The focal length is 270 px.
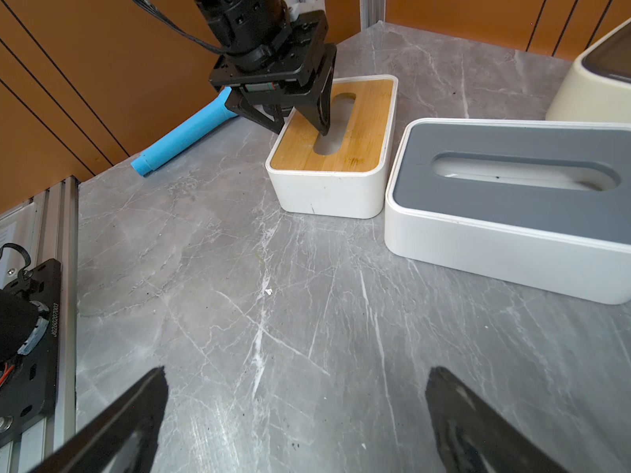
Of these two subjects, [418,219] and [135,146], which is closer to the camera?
[418,219]

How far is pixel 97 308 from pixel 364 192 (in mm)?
318

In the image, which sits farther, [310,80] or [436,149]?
[436,149]

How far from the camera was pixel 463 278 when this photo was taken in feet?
0.79

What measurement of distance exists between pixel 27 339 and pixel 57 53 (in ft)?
1.29

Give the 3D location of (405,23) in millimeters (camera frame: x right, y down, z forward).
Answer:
(196, -436, 588)

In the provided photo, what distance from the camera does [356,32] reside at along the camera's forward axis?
646 millimetres

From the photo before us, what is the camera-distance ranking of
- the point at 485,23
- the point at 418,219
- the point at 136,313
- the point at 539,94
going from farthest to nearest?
the point at 485,23 → the point at 539,94 → the point at 136,313 → the point at 418,219

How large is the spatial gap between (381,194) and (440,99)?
219 mm

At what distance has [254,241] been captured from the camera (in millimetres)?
303

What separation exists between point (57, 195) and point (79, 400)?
1.261 ft

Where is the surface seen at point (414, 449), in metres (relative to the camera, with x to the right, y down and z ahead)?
(0.064, 0.129, 0.179)

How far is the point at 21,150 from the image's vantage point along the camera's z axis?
0.41 metres

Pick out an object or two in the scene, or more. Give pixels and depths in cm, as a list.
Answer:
- blue microphone (180,137): 42.3 cm

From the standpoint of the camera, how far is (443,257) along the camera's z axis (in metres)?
0.24

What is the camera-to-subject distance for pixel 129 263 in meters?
0.32

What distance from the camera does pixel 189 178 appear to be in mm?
396

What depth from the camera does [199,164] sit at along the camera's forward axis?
411 mm
